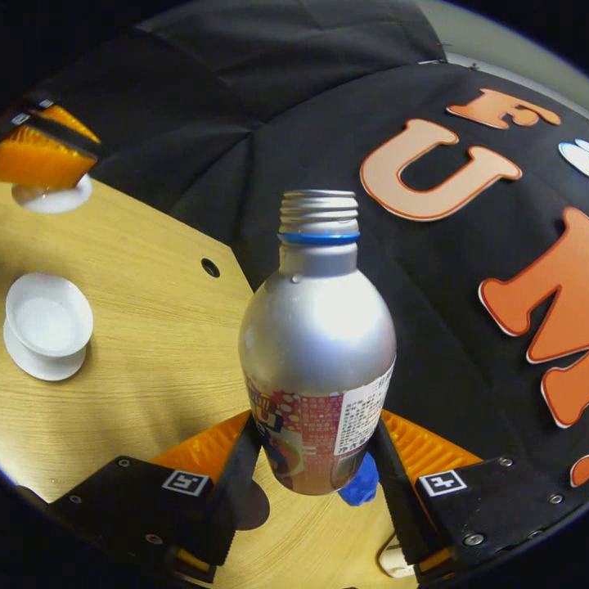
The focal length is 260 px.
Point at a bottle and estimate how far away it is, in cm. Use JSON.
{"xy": [317, 335], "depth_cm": 7.5}
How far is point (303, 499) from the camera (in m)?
0.274
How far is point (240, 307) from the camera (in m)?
0.508
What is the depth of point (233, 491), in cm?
6.8
